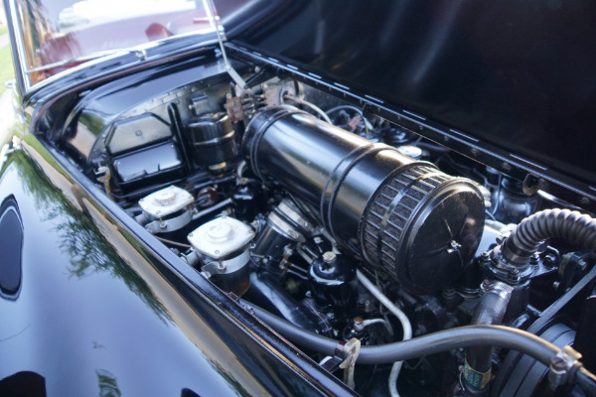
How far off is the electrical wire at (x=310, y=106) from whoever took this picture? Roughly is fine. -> It's 1280 mm away.
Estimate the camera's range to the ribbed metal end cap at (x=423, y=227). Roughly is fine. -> About 783 mm from the camera.
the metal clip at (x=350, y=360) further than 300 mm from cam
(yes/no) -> yes
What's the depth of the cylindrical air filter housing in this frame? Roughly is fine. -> 842 mm from the camera.
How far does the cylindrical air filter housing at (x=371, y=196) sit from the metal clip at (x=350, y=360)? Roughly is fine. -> Looks like 258 mm.
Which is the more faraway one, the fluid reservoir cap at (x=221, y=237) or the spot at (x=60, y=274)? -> The fluid reservoir cap at (x=221, y=237), by depth.
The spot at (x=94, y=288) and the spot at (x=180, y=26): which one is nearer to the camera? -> The spot at (x=94, y=288) is closer to the camera.
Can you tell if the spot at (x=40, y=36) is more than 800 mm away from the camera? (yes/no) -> yes
